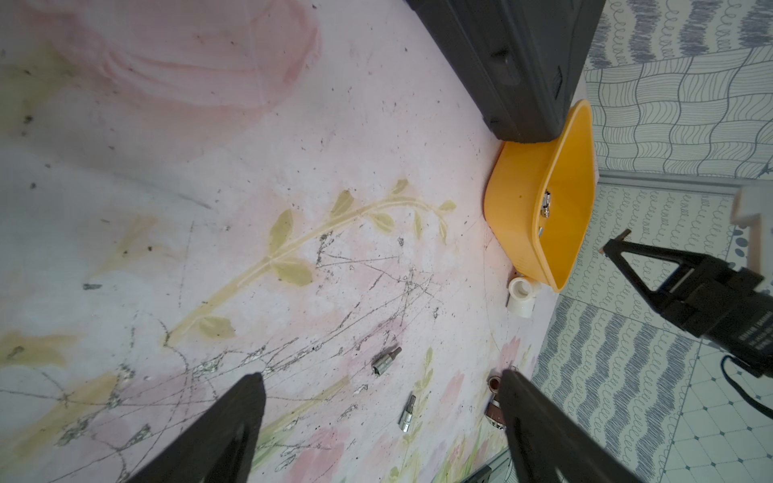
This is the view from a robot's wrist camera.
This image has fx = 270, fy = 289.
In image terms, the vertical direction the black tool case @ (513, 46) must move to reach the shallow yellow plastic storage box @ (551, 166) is down.
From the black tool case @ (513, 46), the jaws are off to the left as seen in the photo.
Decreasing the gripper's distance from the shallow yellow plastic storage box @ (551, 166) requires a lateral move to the right.
